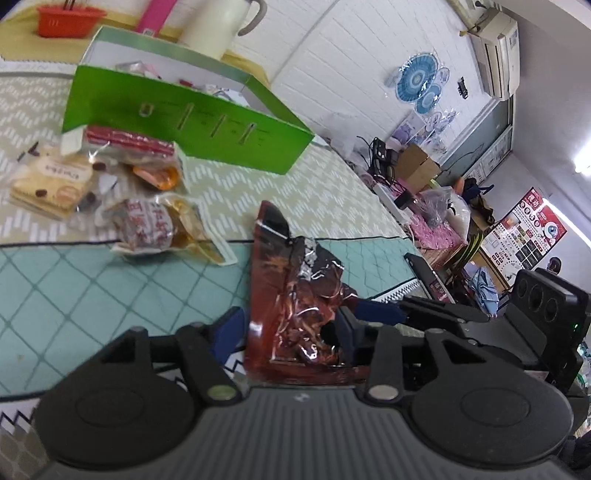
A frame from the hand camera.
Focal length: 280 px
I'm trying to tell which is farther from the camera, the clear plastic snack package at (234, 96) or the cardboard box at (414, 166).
the cardboard box
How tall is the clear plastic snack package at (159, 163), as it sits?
about 3.2 cm
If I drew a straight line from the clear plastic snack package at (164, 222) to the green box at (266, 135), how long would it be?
about 18.0 cm
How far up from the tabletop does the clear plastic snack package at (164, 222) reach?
about 3.1 cm
